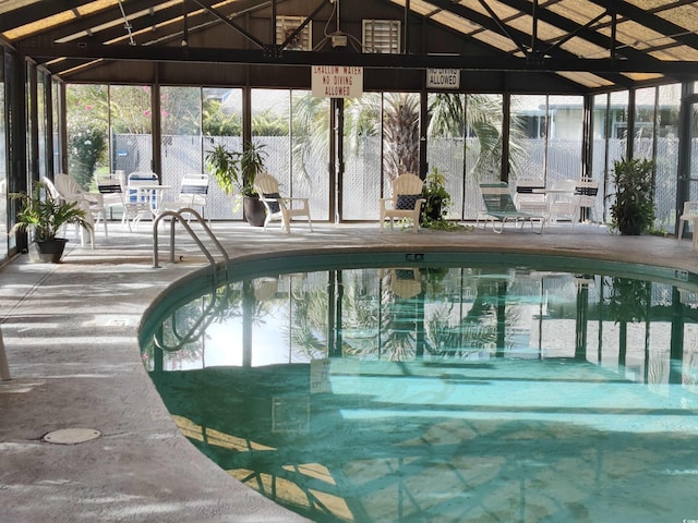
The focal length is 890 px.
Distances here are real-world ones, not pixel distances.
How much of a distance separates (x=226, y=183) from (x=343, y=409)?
32.6 ft

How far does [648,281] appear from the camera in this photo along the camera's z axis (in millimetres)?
10250

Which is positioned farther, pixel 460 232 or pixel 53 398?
pixel 460 232

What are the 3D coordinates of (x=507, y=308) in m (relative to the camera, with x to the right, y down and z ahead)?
(1.54, 0.46, 8.66)

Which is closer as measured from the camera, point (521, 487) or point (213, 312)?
point (521, 487)

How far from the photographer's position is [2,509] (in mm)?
2961

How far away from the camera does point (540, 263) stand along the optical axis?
11633mm

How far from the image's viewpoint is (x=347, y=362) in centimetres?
646

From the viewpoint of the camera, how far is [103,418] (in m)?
3.99

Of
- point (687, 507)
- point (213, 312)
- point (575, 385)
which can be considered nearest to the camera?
point (687, 507)

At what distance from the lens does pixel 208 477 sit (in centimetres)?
328

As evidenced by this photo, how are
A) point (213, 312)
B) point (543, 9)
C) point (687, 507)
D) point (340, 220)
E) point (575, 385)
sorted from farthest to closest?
point (340, 220), point (543, 9), point (213, 312), point (575, 385), point (687, 507)

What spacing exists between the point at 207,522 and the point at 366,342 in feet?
14.0

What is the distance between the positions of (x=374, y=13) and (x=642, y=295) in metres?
7.82

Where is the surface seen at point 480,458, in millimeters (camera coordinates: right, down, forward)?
(654, 979, 4441)

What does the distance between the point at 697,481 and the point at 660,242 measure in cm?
882

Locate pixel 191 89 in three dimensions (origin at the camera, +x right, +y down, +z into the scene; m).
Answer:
(-2.64, -2.88, 14.95)

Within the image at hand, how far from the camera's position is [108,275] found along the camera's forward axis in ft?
28.1

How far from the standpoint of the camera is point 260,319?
791 centimetres

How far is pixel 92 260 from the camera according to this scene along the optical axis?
379 inches

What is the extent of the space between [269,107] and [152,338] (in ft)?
29.7

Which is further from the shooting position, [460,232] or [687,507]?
[460,232]

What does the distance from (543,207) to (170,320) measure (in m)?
8.16
